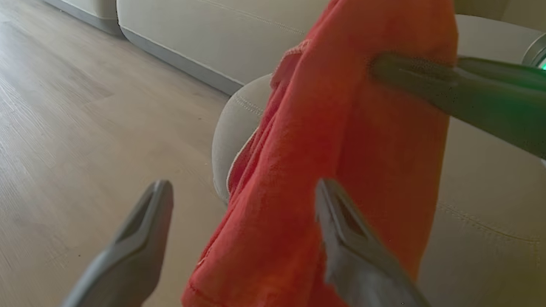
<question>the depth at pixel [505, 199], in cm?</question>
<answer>44.2 cm</answer>
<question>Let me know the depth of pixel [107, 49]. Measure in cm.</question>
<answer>164.1 cm</answer>
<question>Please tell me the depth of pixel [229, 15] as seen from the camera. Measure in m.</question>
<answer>1.140 m</answer>
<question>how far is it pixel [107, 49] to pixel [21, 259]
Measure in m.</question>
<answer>1.201 m</answer>
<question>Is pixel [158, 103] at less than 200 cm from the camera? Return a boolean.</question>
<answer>true</answer>
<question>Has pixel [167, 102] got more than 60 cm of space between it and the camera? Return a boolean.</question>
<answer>true</answer>
